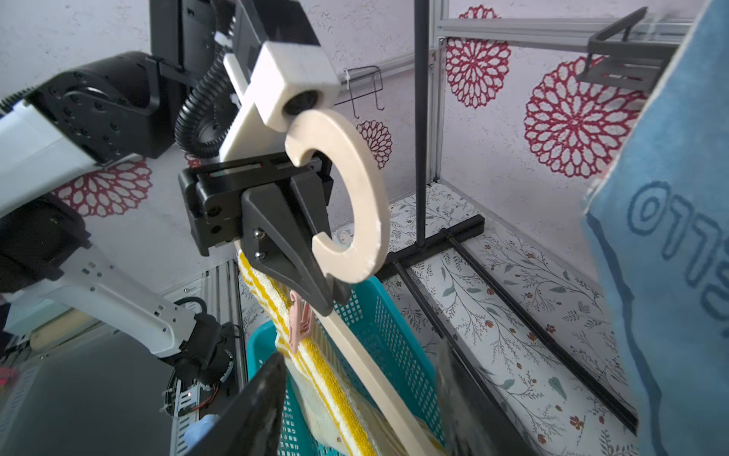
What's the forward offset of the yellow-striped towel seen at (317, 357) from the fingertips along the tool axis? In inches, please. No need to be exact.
3 inches
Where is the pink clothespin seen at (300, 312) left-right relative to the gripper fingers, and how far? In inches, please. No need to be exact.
2 inches to the left
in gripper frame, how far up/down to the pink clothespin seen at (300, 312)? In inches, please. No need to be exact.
3 inches down
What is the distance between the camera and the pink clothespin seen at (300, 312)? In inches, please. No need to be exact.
9 inches
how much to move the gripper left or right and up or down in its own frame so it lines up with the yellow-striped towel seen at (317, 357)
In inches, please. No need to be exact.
1 inch to the left; 4 inches down
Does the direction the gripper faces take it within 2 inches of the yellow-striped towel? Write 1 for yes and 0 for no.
0
